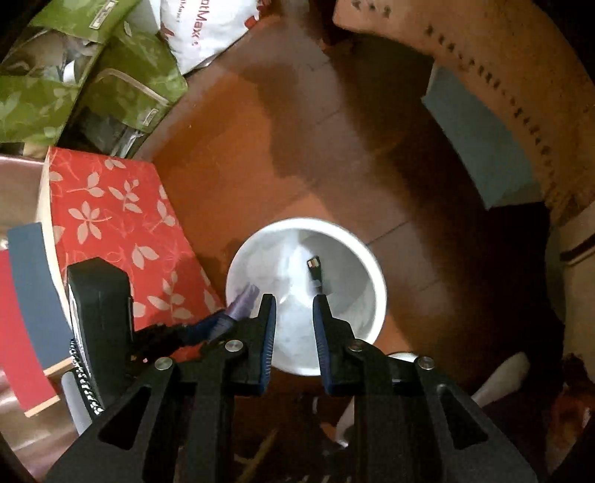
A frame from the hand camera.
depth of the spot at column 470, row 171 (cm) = 30
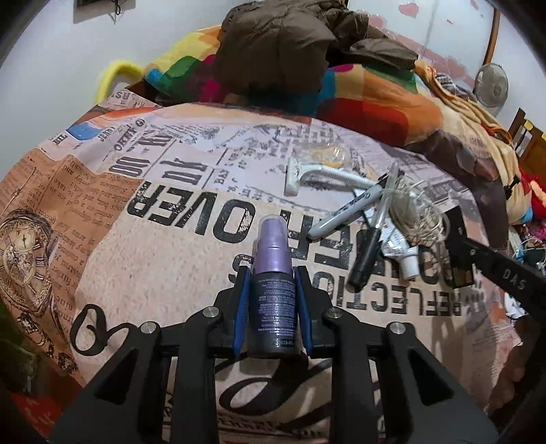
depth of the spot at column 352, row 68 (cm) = 30
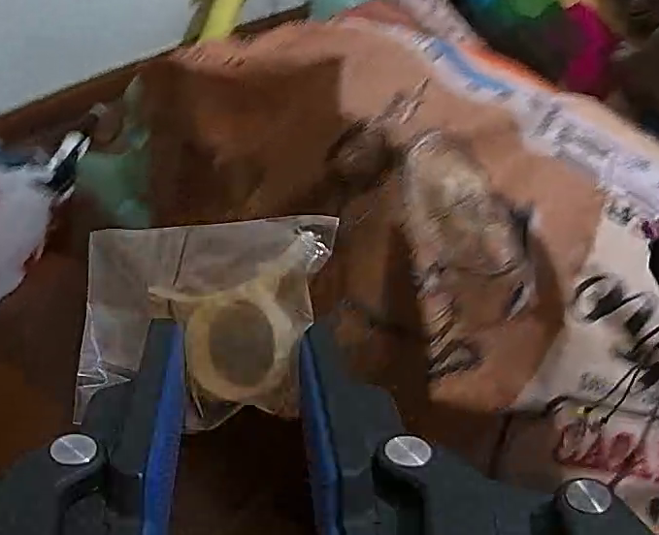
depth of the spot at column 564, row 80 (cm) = 83
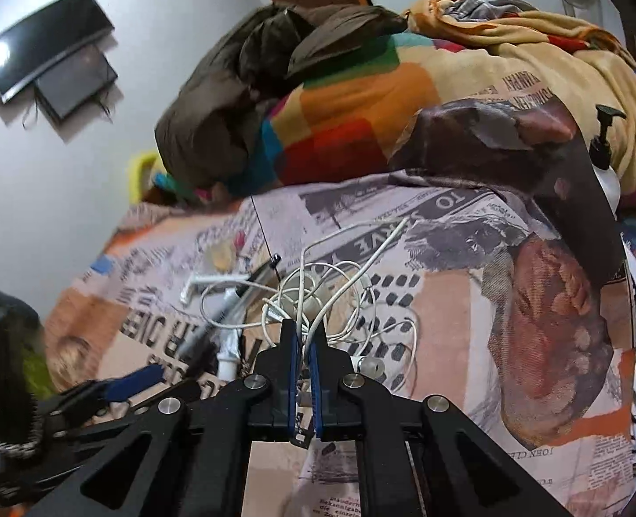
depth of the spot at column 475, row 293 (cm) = 16
